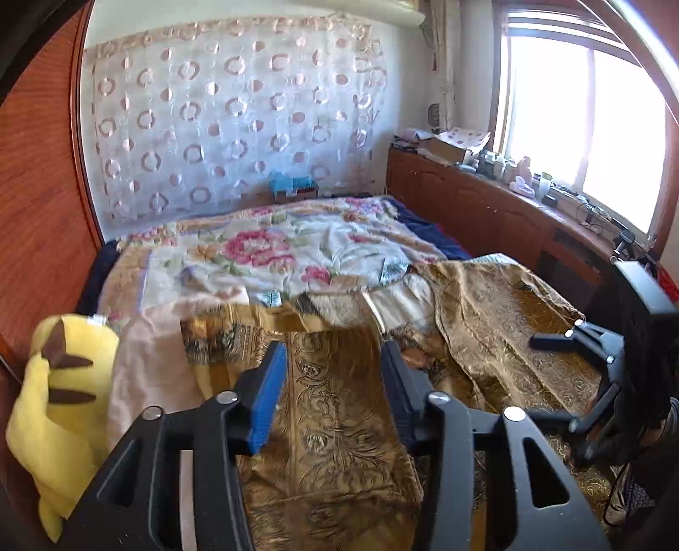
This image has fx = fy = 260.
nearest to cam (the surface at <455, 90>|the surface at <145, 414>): The surface at <145, 414>.
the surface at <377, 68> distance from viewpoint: 150 cm.
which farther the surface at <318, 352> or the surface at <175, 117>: The surface at <175, 117>.
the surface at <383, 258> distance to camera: 93 cm.
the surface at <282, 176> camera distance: 176 cm.
